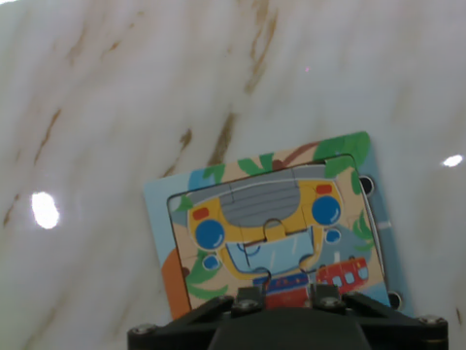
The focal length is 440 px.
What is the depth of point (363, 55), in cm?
28.7
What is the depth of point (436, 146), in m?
0.285
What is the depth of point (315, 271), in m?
0.276
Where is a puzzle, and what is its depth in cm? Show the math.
Location: (264, 220)
Edges: (162, 265), (387, 215)
Span in the image = √((387 - 162)² + (265 - 215)²) = 230 px
Actual span ≈ 14.5 cm
Distance = focal length · actual span / span in the image = 440 · 14.5 / 230 = 27.7 cm
